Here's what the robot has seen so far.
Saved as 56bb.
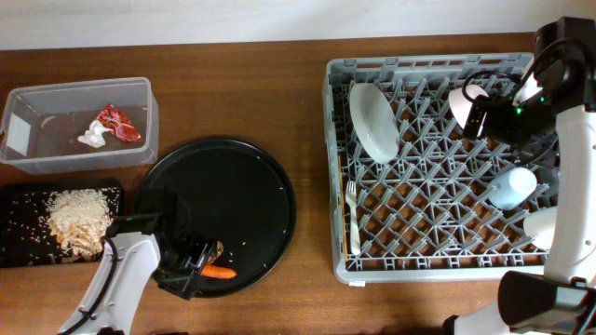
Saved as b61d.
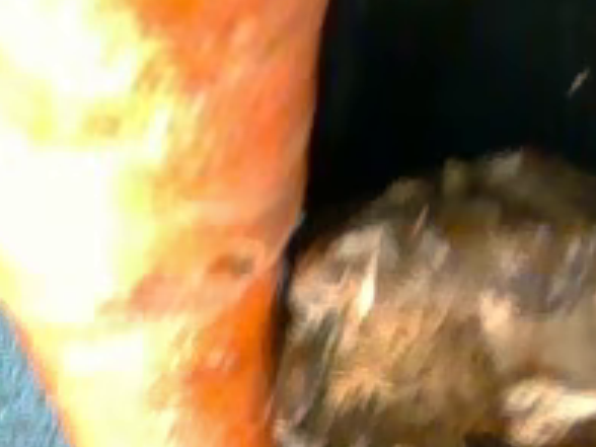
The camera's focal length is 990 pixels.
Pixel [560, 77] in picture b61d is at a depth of 9.9cm.
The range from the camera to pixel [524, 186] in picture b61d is 8.9cm.
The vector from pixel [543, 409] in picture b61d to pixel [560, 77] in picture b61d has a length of 3.1cm.
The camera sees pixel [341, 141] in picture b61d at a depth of 9.9cm.
